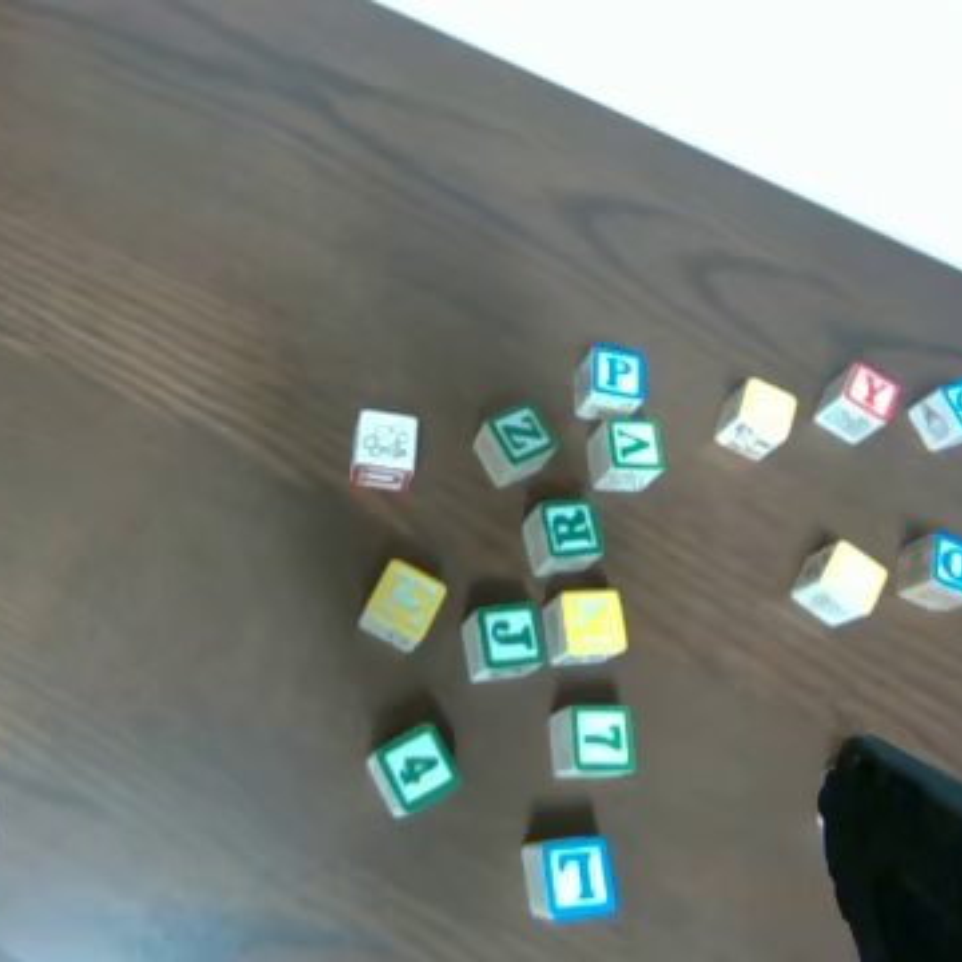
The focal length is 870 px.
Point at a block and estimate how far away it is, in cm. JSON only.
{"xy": [567, 872], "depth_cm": 37.5}
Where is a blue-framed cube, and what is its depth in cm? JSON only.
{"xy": [941, 562], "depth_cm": 46.5}
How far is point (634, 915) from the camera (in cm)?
40.1
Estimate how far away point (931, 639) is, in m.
0.48
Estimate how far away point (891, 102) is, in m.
0.52
